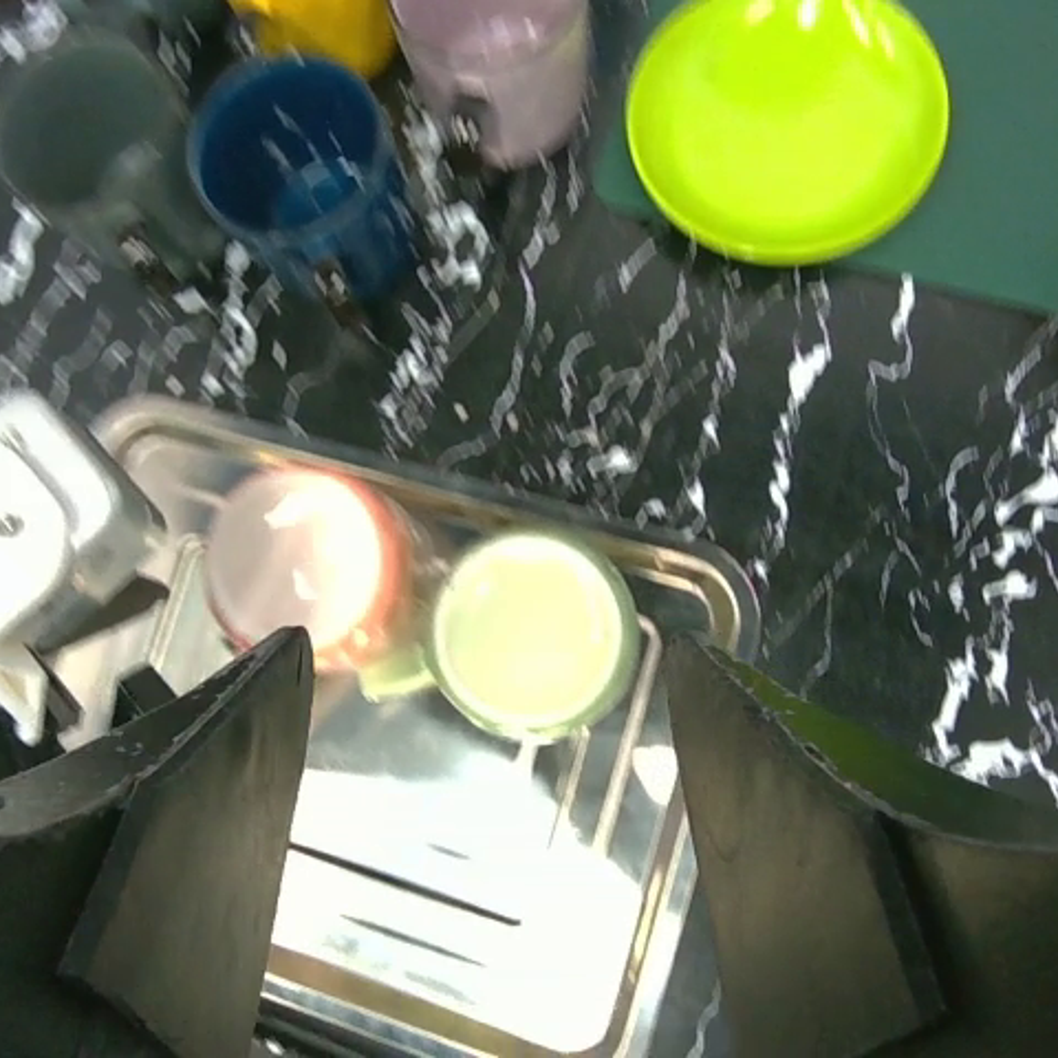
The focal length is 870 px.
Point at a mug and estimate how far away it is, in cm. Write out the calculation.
Position in the image: (89, 122)
Edge pixels: (56, 225), (182, 99)
Span in the image = sqrt((182 - 56)^2 + (225 - 99)^2) = 178 px
Actual span: about 8.1 cm
Distance from the camera = focal length * actual span / span in the image = 870 * 8.1 / 178 = 39.6 cm
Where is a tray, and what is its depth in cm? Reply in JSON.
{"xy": [486, 891], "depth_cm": 39.9}
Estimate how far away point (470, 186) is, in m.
0.450
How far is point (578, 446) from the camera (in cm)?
42.4
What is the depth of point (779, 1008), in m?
0.091
